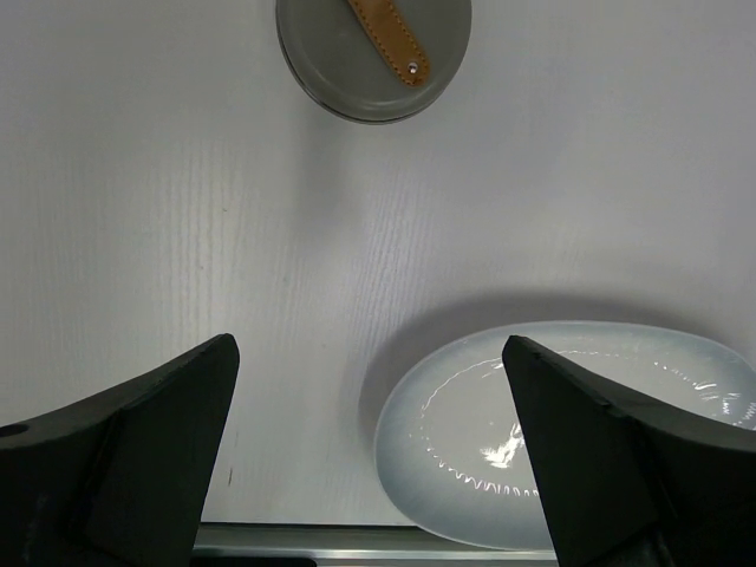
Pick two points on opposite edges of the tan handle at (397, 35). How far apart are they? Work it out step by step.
Physical span: about 2.0 cm
Endpoints: (377, 48), (408, 28)
Apparent span = sqrt((408 - 377)^2 + (48 - 28)^2) = 37 px
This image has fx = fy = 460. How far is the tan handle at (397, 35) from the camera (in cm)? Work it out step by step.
Depth = focal length * physical span / apparent span = 460 * 2.0 / 37 = 24.9 cm
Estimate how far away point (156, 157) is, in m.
0.27
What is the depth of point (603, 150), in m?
0.31
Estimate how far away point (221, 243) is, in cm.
28.8
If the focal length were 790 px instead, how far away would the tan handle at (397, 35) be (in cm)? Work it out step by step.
Depth = focal length * physical span / apparent span = 790 * 2.0 / 37 = 42.7 cm
